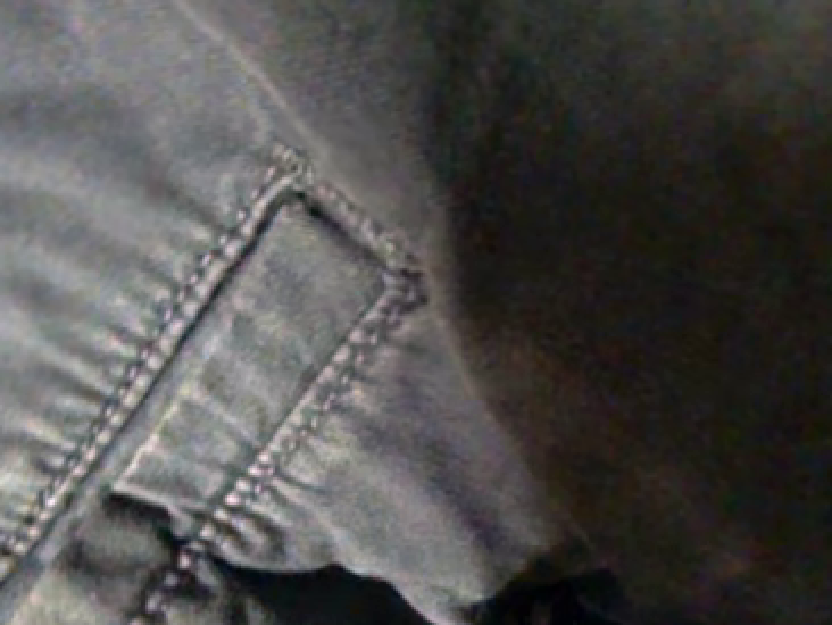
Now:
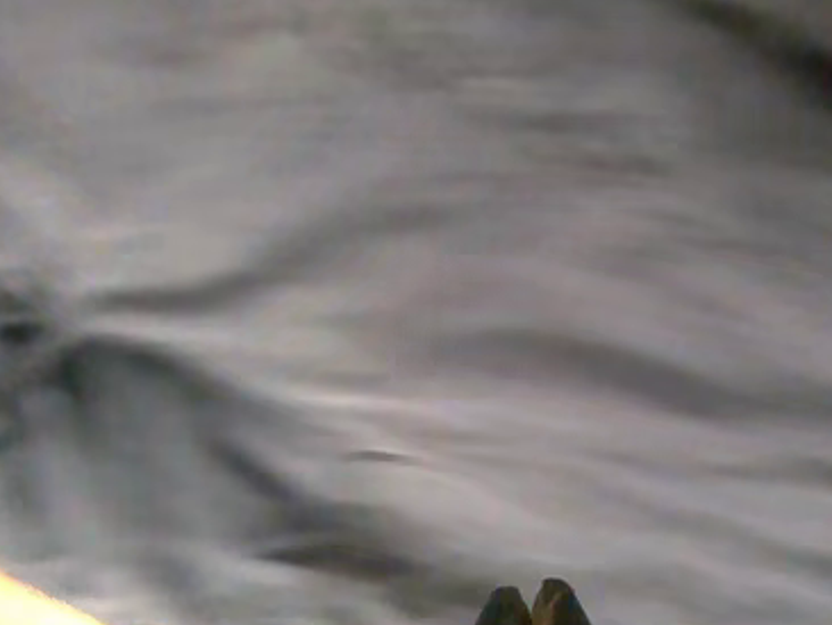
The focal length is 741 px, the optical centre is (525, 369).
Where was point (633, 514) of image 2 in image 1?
out of view
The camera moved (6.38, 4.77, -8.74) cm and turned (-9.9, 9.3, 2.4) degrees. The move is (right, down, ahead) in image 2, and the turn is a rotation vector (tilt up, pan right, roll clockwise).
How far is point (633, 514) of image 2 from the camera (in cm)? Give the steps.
In image 1: out of view, so can't triangulate
Depth ≈ 18.6 cm
